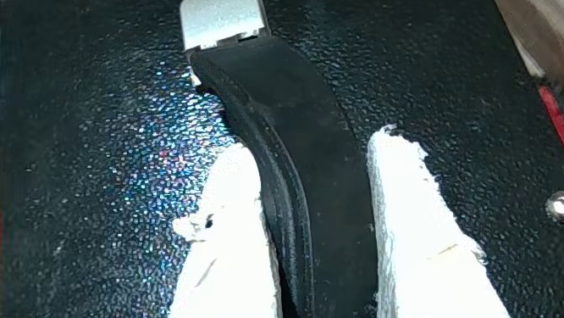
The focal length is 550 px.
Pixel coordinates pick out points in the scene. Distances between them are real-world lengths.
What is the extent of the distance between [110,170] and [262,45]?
49mm

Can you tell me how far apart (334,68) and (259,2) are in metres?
0.03

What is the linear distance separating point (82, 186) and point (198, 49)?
4.5cm

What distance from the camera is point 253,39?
0.459ft

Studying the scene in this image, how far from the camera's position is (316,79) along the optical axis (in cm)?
13.0

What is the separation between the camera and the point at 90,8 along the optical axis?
6.28 inches

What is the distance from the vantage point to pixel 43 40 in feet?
0.52

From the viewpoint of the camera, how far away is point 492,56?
133 millimetres

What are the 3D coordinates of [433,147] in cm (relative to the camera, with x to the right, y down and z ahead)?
(3.4, -0.2, 12.6)

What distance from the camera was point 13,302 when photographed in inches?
4.92

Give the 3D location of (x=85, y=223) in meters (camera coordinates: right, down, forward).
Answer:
(-0.048, 0.016, 0.131)

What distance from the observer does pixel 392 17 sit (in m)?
0.14

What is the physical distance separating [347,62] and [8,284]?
0.10 metres

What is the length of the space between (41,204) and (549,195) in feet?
0.39

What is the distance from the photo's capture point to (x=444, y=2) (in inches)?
5.50

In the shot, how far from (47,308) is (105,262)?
0.02 m

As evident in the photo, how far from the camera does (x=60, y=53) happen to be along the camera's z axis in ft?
0.51

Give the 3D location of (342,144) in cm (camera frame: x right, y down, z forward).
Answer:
(1.3, -0.3, 11.7)
